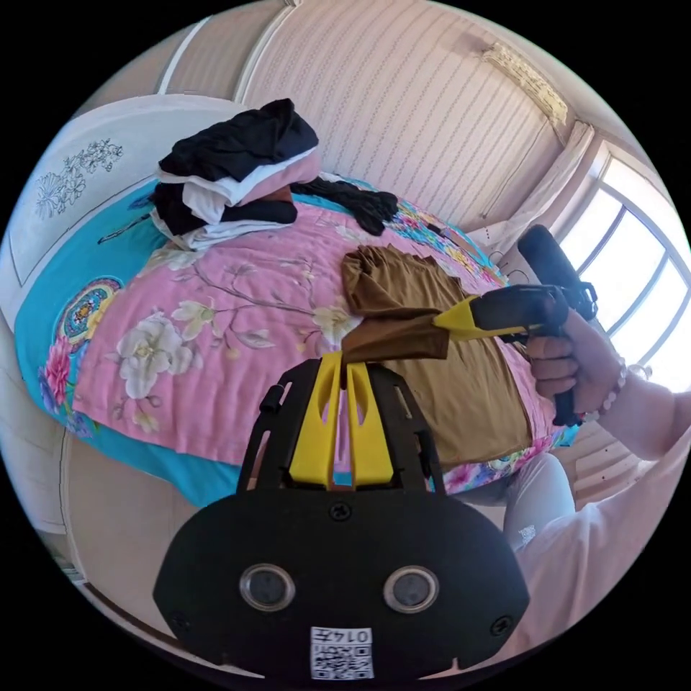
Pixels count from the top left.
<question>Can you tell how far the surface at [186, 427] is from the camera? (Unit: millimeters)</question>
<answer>about 188 mm</answer>
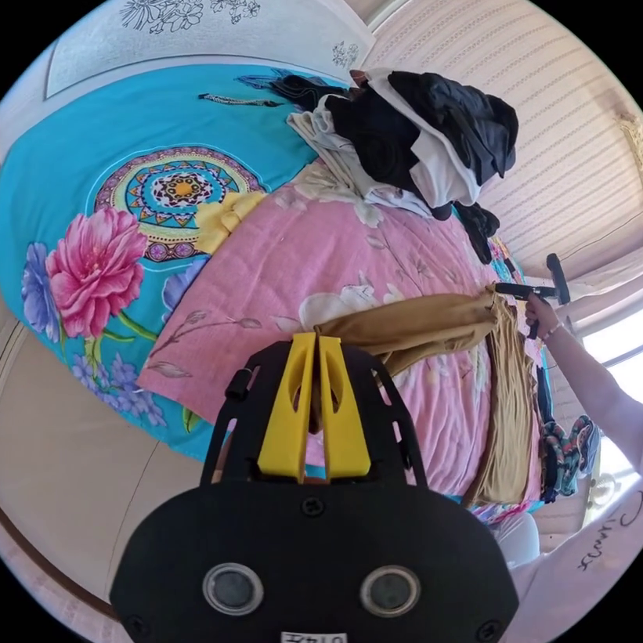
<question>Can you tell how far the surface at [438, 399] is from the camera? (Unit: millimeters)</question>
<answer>about 254 mm</answer>
